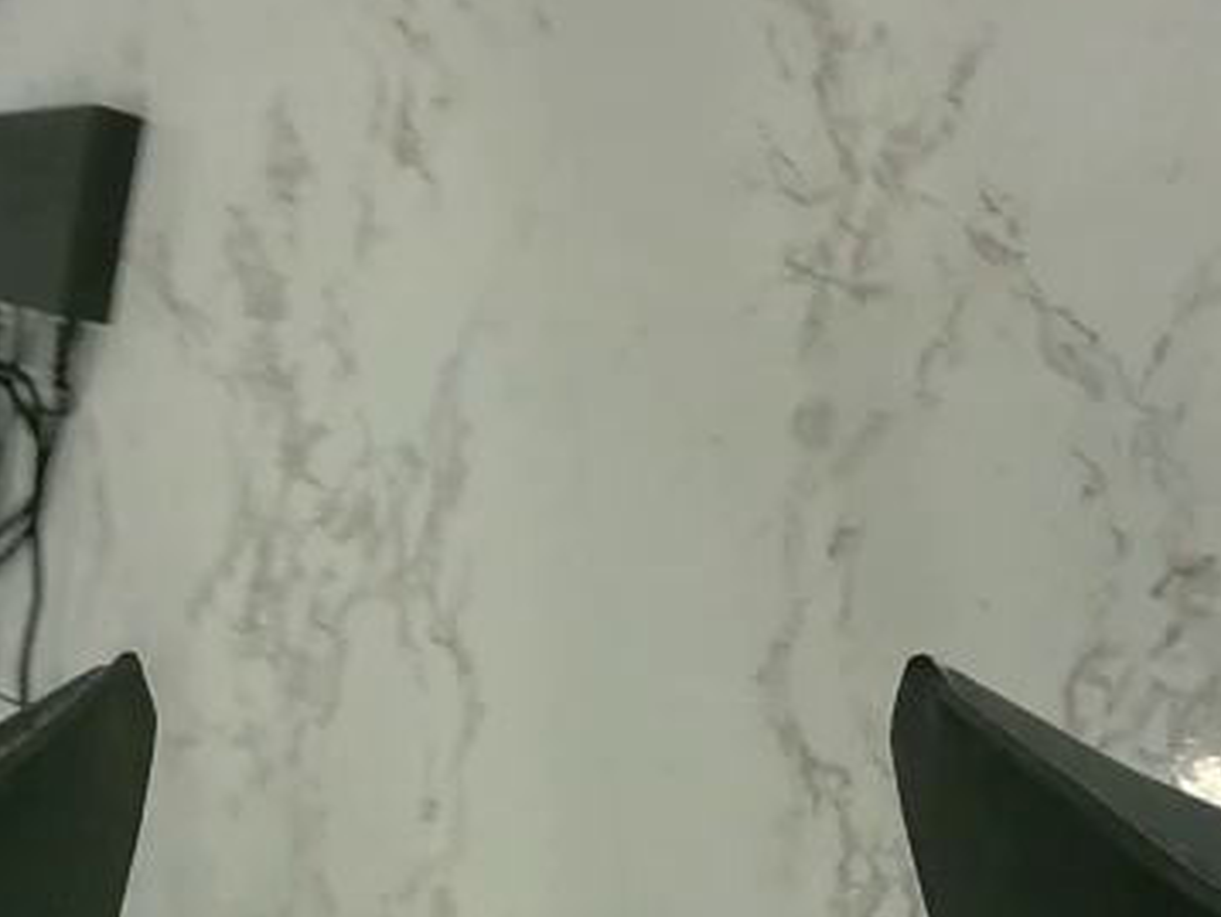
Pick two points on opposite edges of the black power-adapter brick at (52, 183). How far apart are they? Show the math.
Real size: about 9.7 cm
Edges: (31, 309), (66, 108)
Size in pixels = sqrt((66 - 31)^2 + (309 - 108)^2) = 204 px
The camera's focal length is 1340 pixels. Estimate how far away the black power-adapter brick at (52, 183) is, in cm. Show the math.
Depth = focal length * real size / size in pixels = 1340 * 9.7 / 204 = 63.7 cm
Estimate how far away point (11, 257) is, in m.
0.669
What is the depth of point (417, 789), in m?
0.427
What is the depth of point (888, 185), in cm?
31.4
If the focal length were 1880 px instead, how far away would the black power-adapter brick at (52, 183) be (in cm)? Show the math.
Depth = focal length * real size / size in pixels = 1880 * 9.7 / 204 = 89.4 cm
